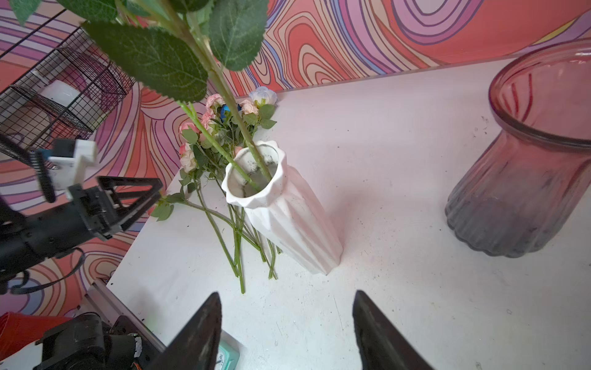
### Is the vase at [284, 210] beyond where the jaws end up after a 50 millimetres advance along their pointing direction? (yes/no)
Yes

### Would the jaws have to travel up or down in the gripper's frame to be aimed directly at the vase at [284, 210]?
Down

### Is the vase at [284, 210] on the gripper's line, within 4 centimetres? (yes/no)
Yes

